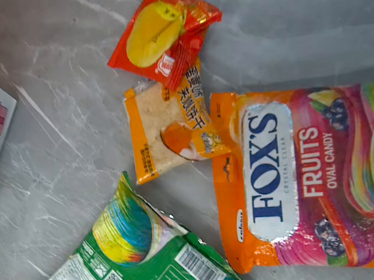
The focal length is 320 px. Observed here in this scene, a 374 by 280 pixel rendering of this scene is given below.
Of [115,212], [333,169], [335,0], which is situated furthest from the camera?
[335,0]

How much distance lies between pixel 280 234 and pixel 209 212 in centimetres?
6.1

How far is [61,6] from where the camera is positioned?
370 millimetres

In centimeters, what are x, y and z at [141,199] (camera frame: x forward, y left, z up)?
(26.6, 4.0, -4.8)

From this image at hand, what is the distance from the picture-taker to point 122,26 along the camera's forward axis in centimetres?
34.6

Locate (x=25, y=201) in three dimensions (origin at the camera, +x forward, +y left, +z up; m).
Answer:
(0.302, 0.171, -0.061)

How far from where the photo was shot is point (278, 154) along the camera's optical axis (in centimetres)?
25.1

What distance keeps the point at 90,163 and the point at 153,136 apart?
0.074 m

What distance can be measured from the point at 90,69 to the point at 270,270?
0.249m

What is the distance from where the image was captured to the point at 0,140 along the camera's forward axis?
0.303 metres

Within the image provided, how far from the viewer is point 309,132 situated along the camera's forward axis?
0.247m

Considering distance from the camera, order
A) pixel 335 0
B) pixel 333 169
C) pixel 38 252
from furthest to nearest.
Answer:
1. pixel 335 0
2. pixel 38 252
3. pixel 333 169

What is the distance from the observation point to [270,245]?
0.236 metres

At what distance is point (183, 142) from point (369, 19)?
0.558ft

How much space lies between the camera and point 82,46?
34.7cm

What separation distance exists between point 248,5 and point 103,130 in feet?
0.560

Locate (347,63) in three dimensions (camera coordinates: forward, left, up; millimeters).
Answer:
(297, -119, 53)

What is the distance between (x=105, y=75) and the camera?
1.088 feet

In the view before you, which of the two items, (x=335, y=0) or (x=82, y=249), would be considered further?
(x=335, y=0)

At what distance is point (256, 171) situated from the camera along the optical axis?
0.253 metres

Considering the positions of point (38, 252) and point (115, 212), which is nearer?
point (115, 212)

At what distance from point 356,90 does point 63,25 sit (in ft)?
0.956

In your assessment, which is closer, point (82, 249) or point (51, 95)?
point (82, 249)
